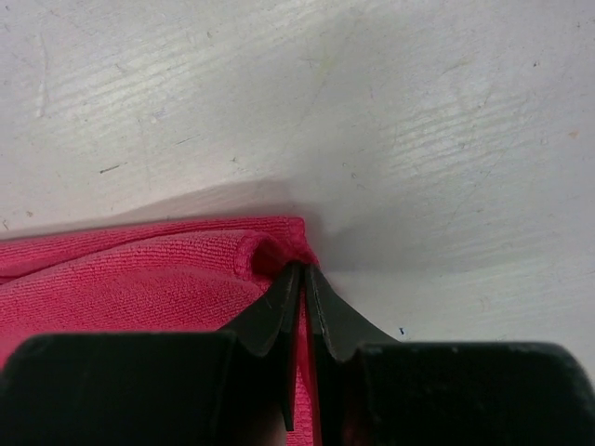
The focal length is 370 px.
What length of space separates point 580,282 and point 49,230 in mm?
224

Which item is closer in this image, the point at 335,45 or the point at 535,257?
the point at 335,45

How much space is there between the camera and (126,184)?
14.6 centimetres

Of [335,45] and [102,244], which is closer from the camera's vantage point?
[335,45]

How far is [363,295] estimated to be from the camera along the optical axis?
0.518 ft

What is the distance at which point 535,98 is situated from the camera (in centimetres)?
11.6

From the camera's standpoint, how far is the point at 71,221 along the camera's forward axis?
0.516ft

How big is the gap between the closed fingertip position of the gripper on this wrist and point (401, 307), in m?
0.047

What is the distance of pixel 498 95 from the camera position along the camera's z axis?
11.7 centimetres

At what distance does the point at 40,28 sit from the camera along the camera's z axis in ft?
0.403

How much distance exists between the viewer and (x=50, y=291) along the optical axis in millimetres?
153

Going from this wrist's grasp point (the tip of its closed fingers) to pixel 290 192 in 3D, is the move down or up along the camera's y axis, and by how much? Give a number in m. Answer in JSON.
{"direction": "up", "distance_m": 0.032}

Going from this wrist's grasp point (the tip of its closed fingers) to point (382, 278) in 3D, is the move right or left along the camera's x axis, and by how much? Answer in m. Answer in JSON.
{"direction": "right", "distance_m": 0.034}

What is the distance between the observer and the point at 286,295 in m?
0.107

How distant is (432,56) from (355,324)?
87mm

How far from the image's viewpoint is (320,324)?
0.278ft

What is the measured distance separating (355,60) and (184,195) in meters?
0.081

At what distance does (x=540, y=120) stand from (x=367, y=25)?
6.4cm

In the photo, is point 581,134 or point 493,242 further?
point 493,242

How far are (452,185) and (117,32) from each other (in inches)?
4.99

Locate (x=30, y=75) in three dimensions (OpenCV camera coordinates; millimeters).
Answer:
(-99, -55, 131)

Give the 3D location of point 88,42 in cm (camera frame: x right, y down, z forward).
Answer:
(-7.4, -6.4, 12.3)

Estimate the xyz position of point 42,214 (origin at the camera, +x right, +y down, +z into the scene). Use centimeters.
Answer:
(-11.4, -0.6, 15.7)

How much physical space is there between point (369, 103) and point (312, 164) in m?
0.029

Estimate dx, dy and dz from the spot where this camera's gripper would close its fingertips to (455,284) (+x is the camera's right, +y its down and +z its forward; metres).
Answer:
(0.063, 0.005, 0.001)
